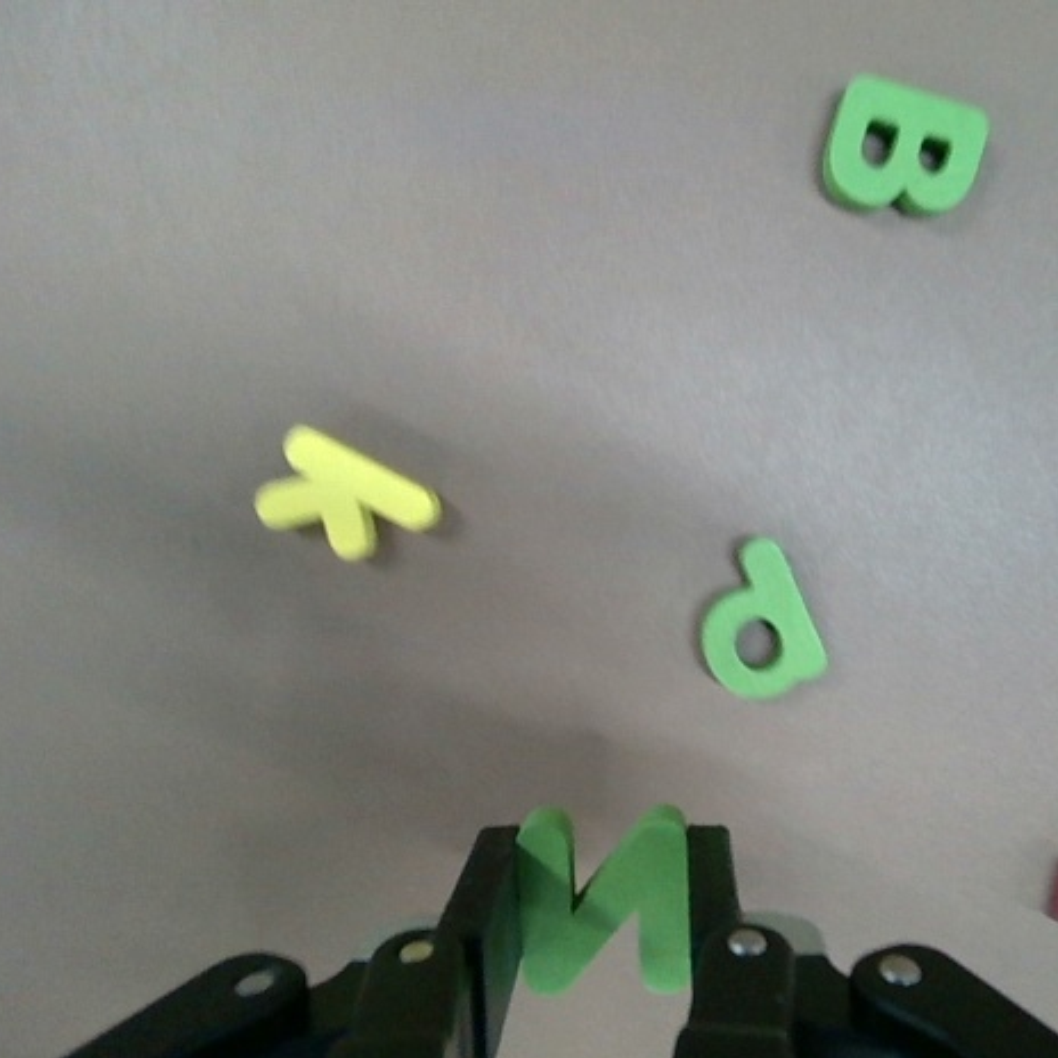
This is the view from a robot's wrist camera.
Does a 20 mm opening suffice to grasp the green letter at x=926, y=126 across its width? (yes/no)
no

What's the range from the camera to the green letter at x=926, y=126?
approx. 0.180 m

